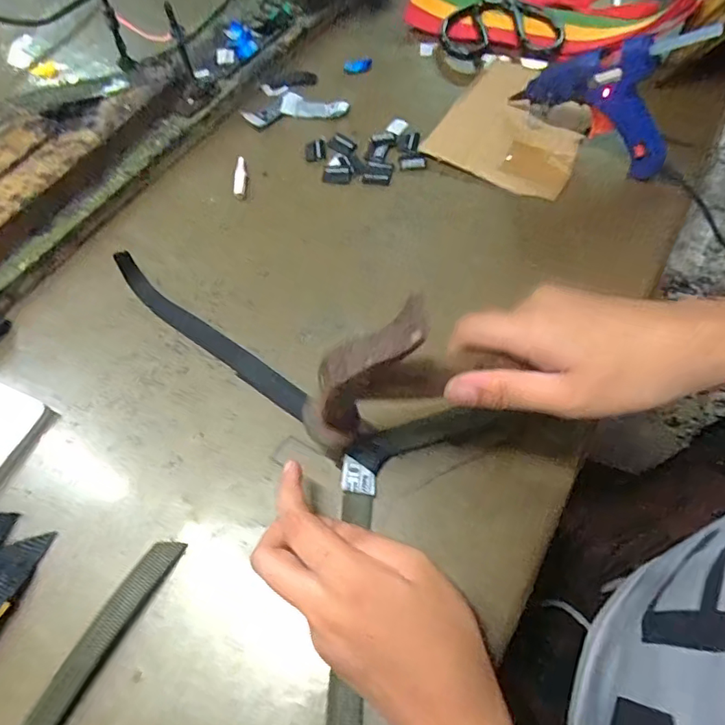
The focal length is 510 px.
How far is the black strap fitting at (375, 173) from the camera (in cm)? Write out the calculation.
Edge pixels: (361, 173), (393, 173)
True size ≈ 2.8 cm
Size in pixels = 393 − 361 = 32 px
Depth = focal length × true size / size in pixels = 510 × 2.8 / 32 = 44.6 cm
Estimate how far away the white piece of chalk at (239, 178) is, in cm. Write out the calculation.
Edge pixels: (241, 156), (239, 199)
True size ≈ 3.8 cm
Size in pixels = √((241 − 239)² + (199 − 156)²) = 43 px
Depth = focal length × true size / size in pixels = 510 × 3.8 / 43 = 45.1 cm
